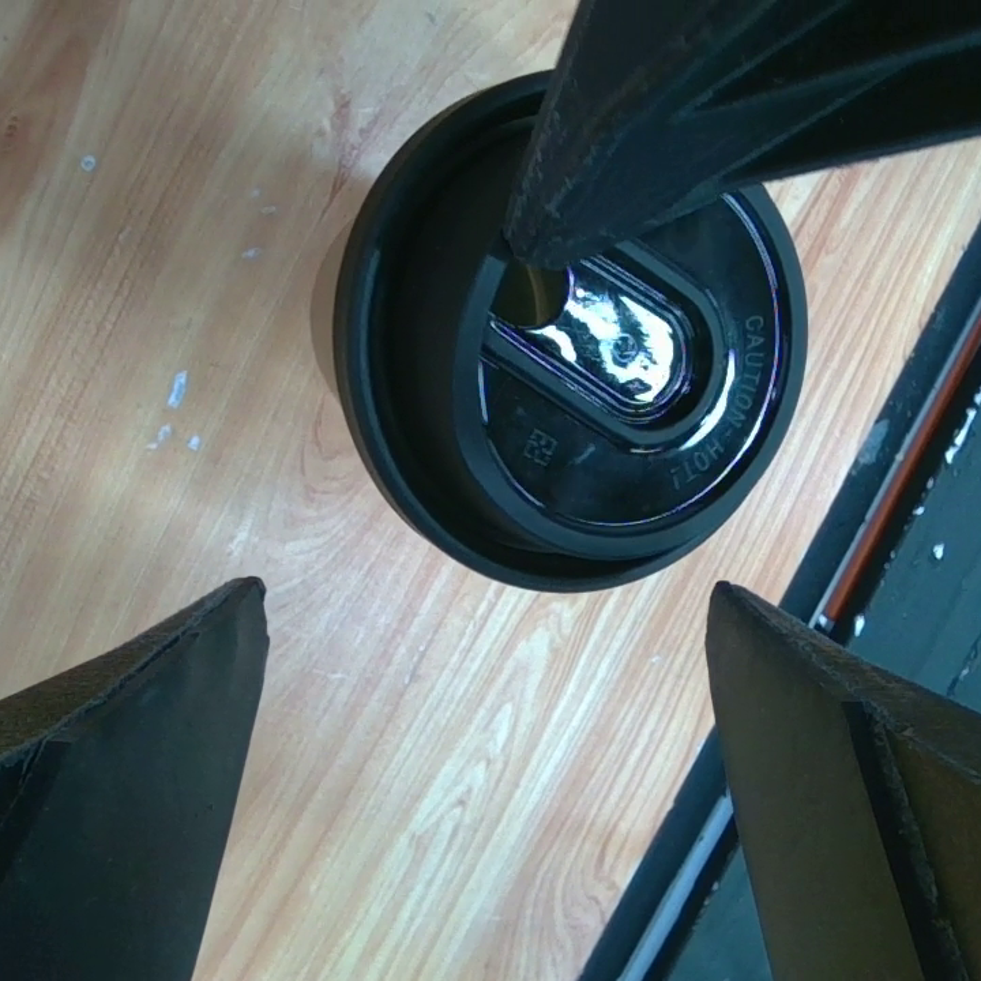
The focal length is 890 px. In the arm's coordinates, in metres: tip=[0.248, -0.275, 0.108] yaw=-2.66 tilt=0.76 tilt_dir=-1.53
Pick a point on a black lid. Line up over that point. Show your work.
Black lid: pixel (628, 481)
Where the gripper would land: (348, 497)
Error right in the picture: about 0.024 m
Error up in the picture: about 0.021 m
Picture right, in the arm's axes = (cos(yaw), sin(yaw)) = (cos(-2.66), sin(-2.66)) = (-0.886, -0.463)
Picture up, in the arm's axes = (-sin(yaw), cos(yaw)) = (0.463, -0.886)
Move = error right * picture right + error up * picture up = 0.024 * (-0.886, -0.463) + 0.021 * (0.463, -0.886) = (-0.012, -0.030) m
Goal = tip + move = (0.248, -0.275) + (-0.012, -0.030) = (0.236, -0.305) m
Distance to move = sqrt((-0.012)^2 + (-0.030)^2) = 0.032 m
Lined up to begin with (within 0.02 m)? 0.032 >= 0.02, so no
